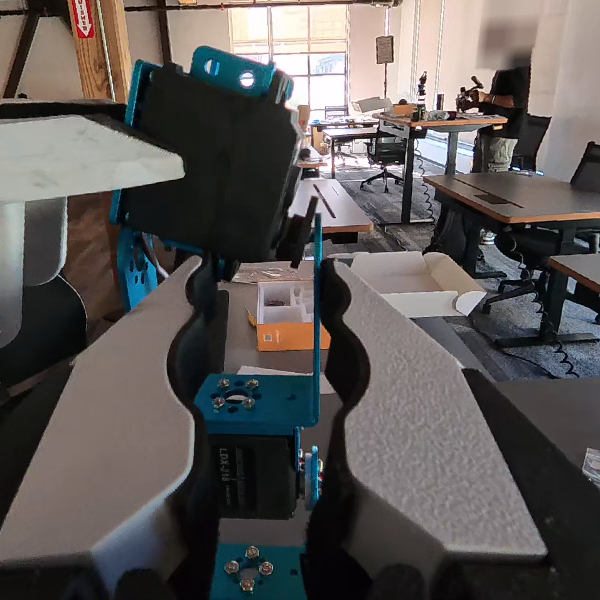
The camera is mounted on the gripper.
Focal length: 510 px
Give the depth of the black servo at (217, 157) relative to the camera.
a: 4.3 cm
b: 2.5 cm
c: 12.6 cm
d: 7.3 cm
c
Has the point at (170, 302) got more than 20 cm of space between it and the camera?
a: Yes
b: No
b
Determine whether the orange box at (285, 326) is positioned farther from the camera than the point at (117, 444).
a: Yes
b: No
a
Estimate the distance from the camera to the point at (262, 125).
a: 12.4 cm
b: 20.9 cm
a
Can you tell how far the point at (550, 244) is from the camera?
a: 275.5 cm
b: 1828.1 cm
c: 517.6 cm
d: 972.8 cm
a
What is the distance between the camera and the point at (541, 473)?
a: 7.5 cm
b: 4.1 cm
a
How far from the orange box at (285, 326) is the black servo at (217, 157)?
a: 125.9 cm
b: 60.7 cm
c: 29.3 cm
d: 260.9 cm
a
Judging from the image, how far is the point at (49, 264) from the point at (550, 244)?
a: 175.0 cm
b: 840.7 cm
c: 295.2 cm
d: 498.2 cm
c
